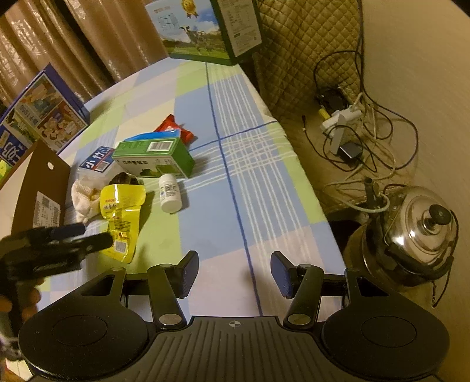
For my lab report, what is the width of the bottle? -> 2.7 cm
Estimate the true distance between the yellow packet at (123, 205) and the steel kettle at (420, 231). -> 51.7 cm
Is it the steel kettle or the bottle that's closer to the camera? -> the bottle
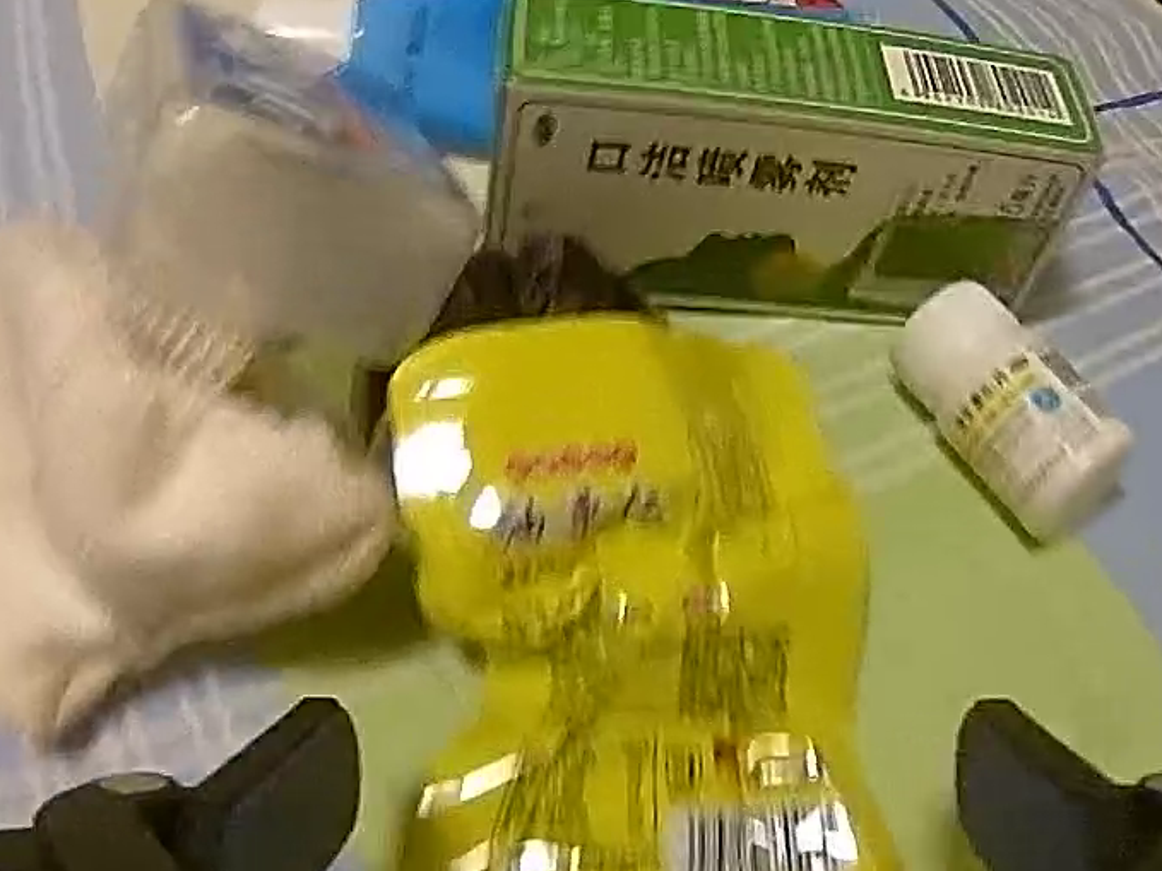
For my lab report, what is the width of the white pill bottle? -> 2.8 cm
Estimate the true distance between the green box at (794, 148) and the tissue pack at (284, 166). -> 9.5 cm
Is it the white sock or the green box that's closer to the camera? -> the white sock
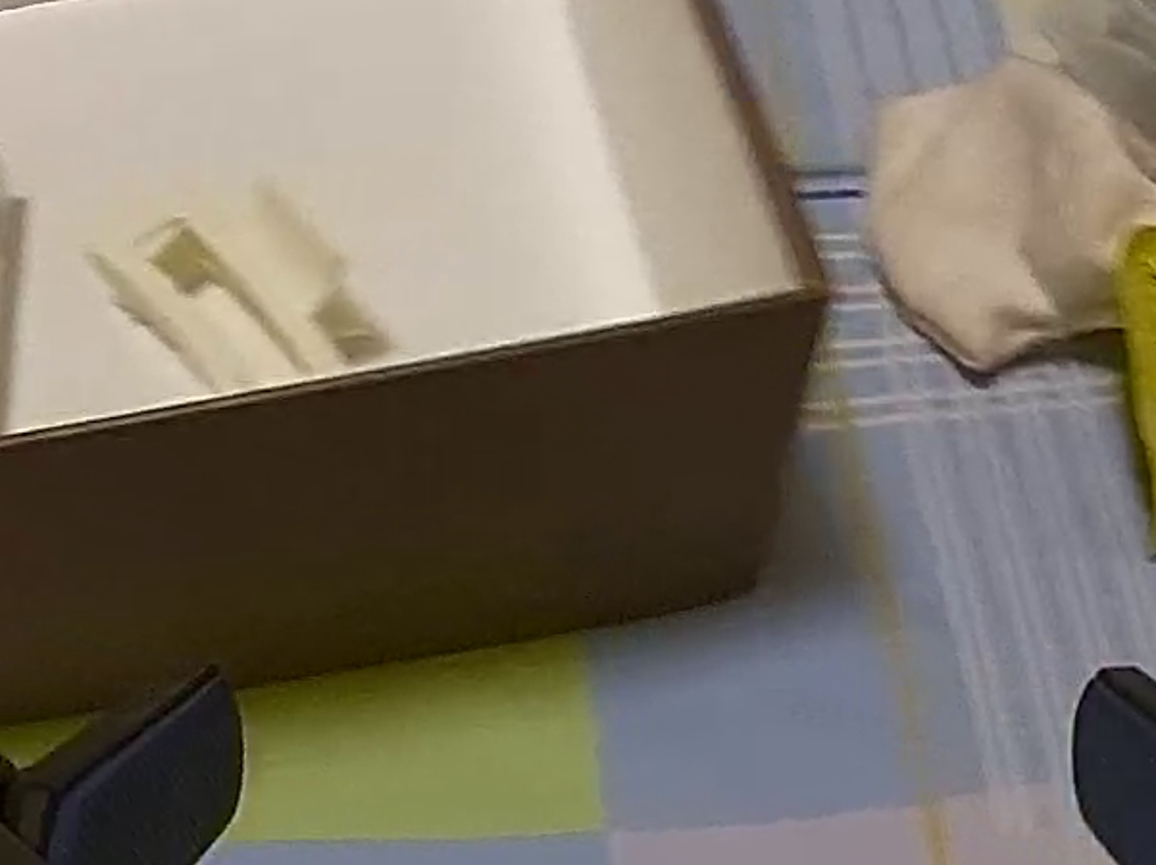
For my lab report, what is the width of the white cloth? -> 7.6 cm
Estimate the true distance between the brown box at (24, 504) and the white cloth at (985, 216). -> 24.7 cm
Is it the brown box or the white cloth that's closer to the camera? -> the brown box
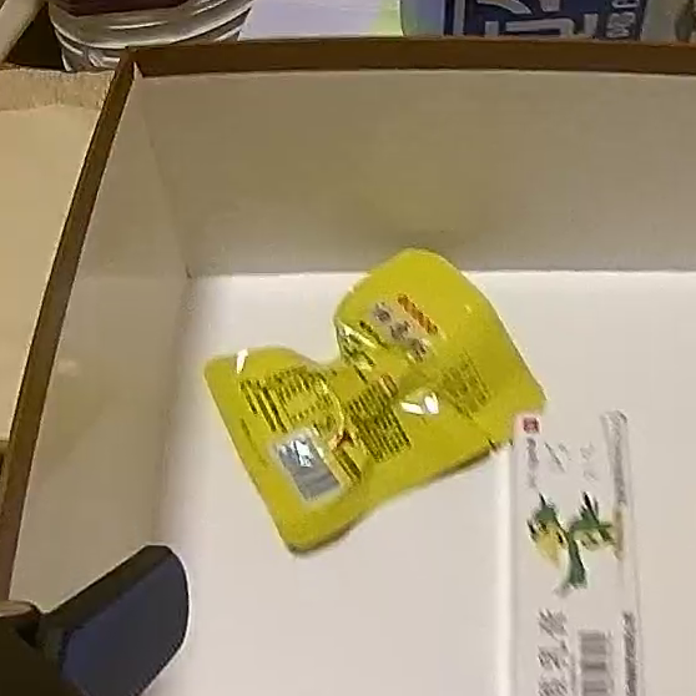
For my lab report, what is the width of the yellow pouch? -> 6.7 cm
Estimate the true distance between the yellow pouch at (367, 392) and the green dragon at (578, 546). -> 9.3 cm
